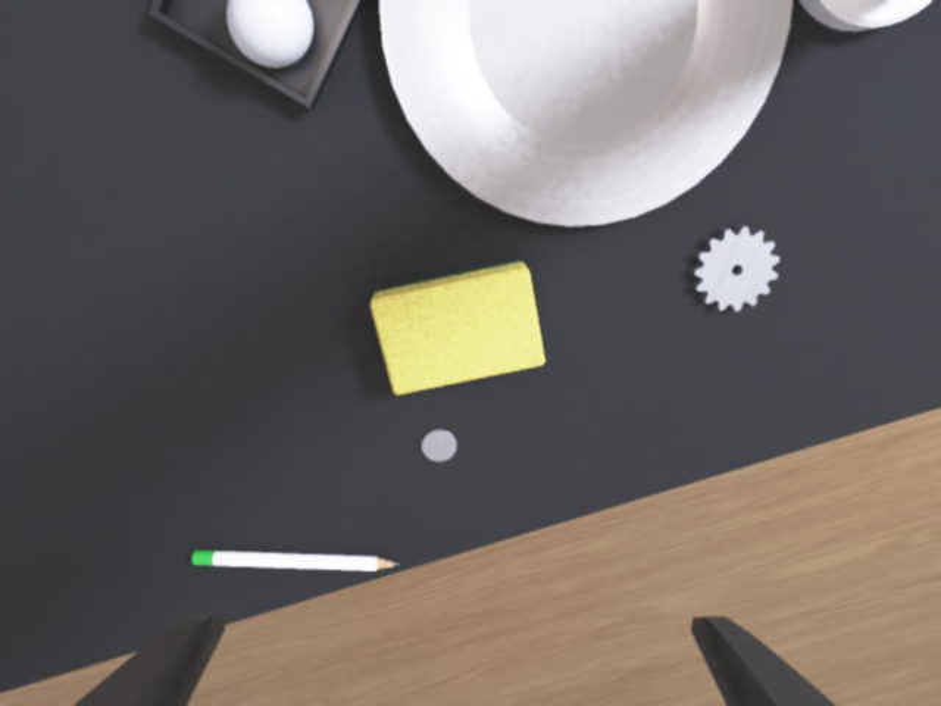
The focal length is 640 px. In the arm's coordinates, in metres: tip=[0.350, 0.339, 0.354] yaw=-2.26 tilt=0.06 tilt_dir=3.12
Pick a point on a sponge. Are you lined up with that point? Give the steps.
Sponge: pixel (458, 327)
Going straight down, the gripper lands at: (446, 312)
Gap right in the picture ≈ 0.007 m
Gap up in the picture ≈ -0.008 m
Picture right, in the arm's axes = (cos(yaw), sin(yaw)) = (cos(-2.26), sin(-2.26)) = (-0.636, -0.772)
Picture up, in the arm's axes = (-sin(yaw), cos(yaw)) = (0.772, -0.636)
Move = gap right · picture right + gap up · picture up = 0.007 · (-0.636, -0.772) + (-0.008) · (0.772, -0.636) = (-0.011, 0.000) m
New position = tip + move = (0.350, 0.339) + (-0.011, 0.000) = (0.339, 0.339) m
Distance to move = √((-0.011)² + 0.000²) = 0.011 m
Lined up (within 0.02 m)? 0.011 < 0.02, so yes
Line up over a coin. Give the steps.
Coin: pixel (438, 444)
Going straight down, the gripper lands at: (446, 312)
Gap right in the picture ≈ -0.005 m
Gap up in the picture ≈ -0.103 m
Picture right, in the arm's axes = (cos(yaw), sin(yaw)) = (cos(-2.26), sin(-2.26)) = (-0.636, -0.772)
Picture up, in the arm's axes = (-sin(yaw), cos(yaw)) = (0.772, -0.636)
Move = gap right · picture right + gap up · picture up = -0.005 · (-0.636, -0.772) + (-0.103) · (0.772, -0.636) = (-0.076, 0.069) m
New position = tip + move = (0.350, 0.339) + (-0.076, 0.069) = (0.274, 0.408) m
Distance to move = √((-0.076)² + 0.069²) = 0.103 m
Lined up already (within 0.02 m)? 0.103 ≥ 0.02, so no
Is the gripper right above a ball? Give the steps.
Ball: pixel (271, 30)
Going straight down, the gripper lands at: (446, 312)
Gap right in the picture ≈ -0.087 m
Gap up in the picture ≈ 0.150 m
Picture right, in the arm's axes = (cos(yaw), sin(yaw)) = (cos(-2.26), sin(-2.26)) = (-0.636, -0.772)
Picture up, in the arm's axes = (-sin(yaw), cos(yaw)) = (0.772, -0.636)
Move = gap right · picture right + gap up · picture up = -0.087 · (-0.636, -0.772) + 0.150 · (0.772, -0.636) = (0.171, -0.028) m
New position = tip + move = (0.350, 0.339) + (0.171, -0.028) = (0.521, 0.311) m
Distance to move = √(0.171² + (-0.028)²) = 0.173 m
Lined up (within 0.02 m)? 0.173 ≥ 0.02, so no
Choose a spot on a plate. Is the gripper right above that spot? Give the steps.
Plate: pixel (581, 94)
Going straight down, the gripper lands at: (446, 312)
Gap right in the picture ≈ 0.079 m
Gap up in the picture ≈ 0.125 m
Picture right, in the arm's axes = (cos(yaw), sin(yaw)) = (cos(-2.26), sin(-2.26)) = (-0.636, -0.772)
Picture up, in the arm's axes = (-sin(yaw), cos(yaw)) = (0.772, -0.636)
Move = gap right · picture right + gap up · picture up = 0.079 · (-0.636, -0.772) + 0.125 · (0.772, -0.636) = (0.046, -0.140) m
New position = tip + move = (0.350, 0.339) + (0.046, -0.140) = (0.396, 0.199) m
Distance to move = √(0.046² + (-0.140)²) = 0.147 m
Lined up (within 0.02 m)? 0.147 ≥ 0.02, so no
